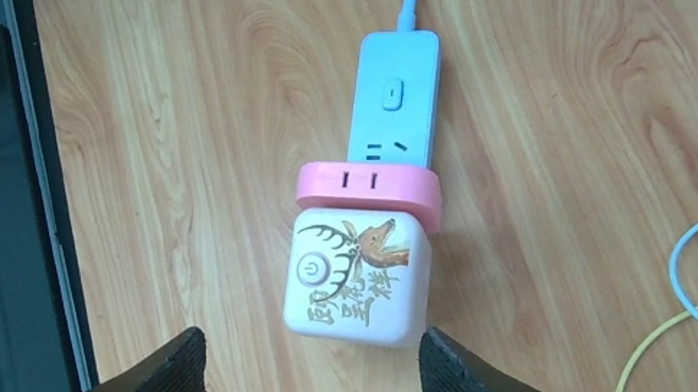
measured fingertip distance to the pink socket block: 11.3cm
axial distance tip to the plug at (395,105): 18.2cm
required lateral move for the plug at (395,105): right
